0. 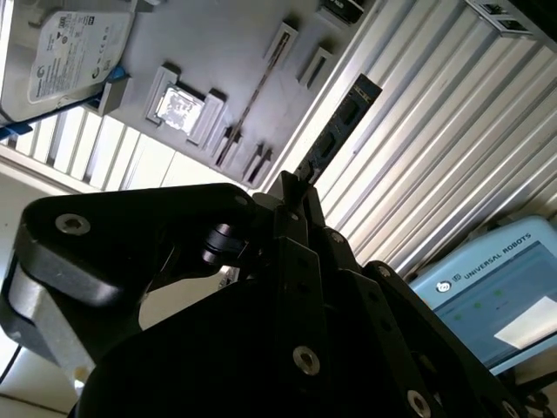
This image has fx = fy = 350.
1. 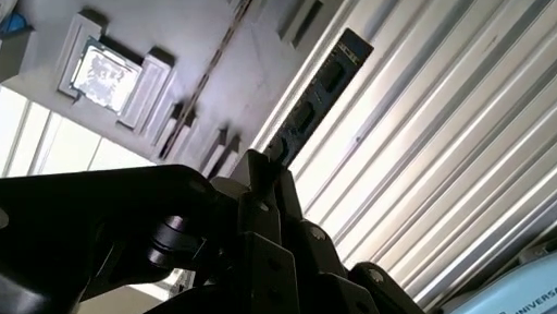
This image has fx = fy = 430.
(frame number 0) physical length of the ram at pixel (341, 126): 1.6 inches
